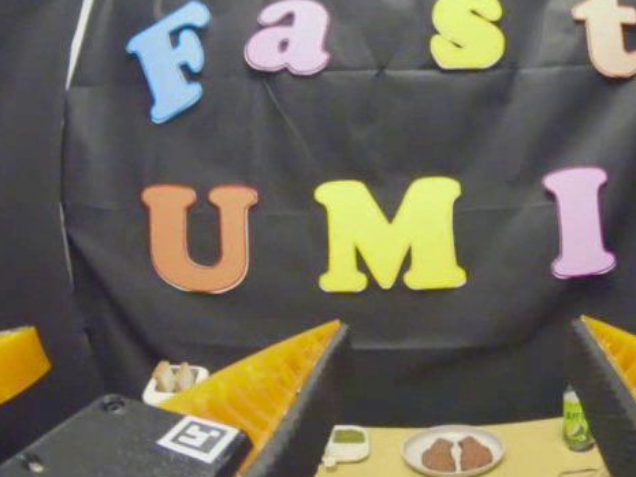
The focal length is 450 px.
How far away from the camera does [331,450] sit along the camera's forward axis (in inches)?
33.44

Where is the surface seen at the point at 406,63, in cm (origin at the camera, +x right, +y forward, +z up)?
(20.9, 100.3, 49.7)

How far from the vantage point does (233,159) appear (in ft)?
3.622

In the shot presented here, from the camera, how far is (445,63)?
0.978m

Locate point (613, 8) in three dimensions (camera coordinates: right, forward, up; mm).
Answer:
(794, 849, 719)

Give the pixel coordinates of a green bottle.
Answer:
(576, 423)

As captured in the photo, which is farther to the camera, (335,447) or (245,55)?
(245,55)

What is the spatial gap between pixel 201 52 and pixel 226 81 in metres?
0.119

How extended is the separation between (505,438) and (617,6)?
133.3cm

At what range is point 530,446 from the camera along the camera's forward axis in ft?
2.479

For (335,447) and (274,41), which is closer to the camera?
(335,447)

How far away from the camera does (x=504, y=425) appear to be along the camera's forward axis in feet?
2.831

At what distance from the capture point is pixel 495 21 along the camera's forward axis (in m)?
0.943

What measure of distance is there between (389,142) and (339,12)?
0.429m

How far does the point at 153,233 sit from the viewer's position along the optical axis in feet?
3.595

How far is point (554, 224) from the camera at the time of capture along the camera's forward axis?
3.109 feet

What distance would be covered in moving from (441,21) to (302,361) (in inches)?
43.97
